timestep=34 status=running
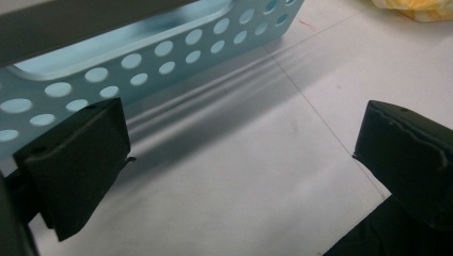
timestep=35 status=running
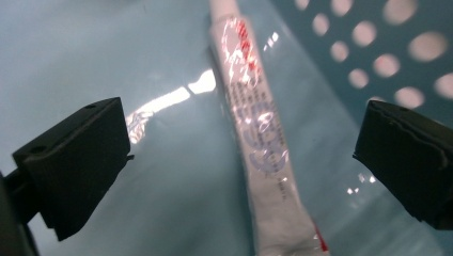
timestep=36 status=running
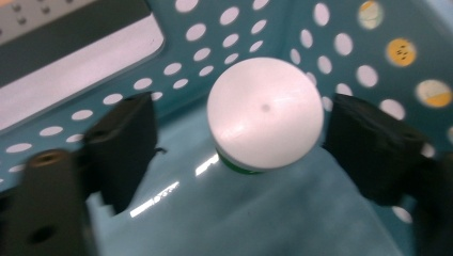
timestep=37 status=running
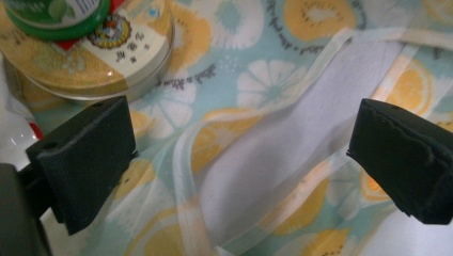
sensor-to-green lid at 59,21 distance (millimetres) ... 87
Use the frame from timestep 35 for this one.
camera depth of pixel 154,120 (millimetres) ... 116
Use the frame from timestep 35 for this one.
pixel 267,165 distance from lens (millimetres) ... 100
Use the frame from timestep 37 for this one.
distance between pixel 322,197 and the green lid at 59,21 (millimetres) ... 137
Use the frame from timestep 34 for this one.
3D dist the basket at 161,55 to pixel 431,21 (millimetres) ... 214
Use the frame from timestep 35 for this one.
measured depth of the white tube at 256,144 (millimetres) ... 100
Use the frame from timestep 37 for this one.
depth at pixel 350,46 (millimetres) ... 143
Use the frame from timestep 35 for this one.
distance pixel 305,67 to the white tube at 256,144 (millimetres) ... 54
